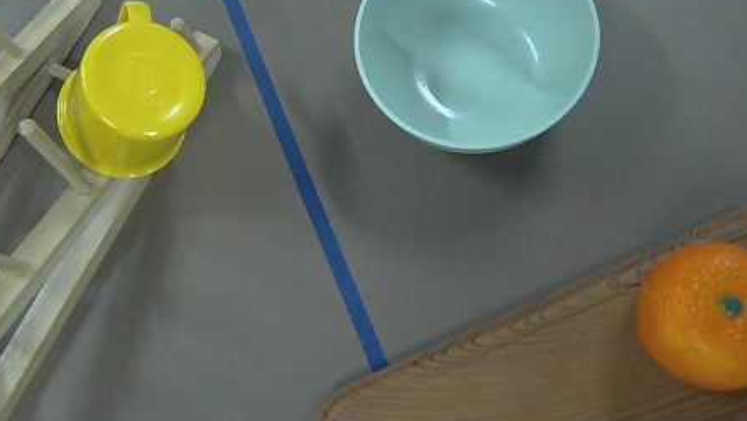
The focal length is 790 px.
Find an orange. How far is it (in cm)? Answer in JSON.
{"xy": [717, 310], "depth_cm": 37.0}
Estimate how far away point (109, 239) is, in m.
0.479
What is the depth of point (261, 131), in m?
0.500
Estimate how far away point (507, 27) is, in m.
0.487
